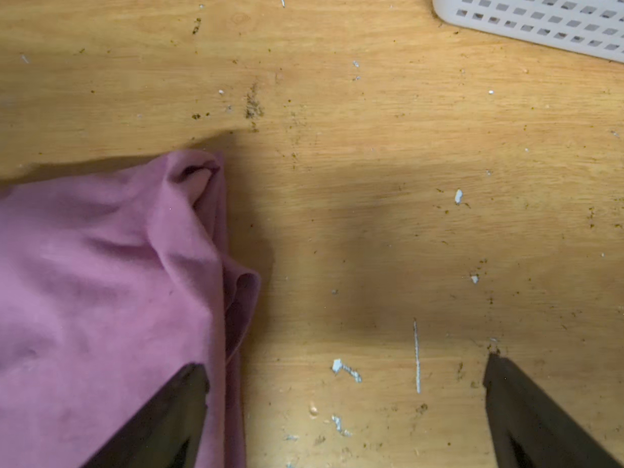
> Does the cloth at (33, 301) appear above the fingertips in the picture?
yes
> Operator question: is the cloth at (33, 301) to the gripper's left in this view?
yes
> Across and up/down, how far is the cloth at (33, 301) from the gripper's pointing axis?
left: 14.6 cm, down: 3.1 cm
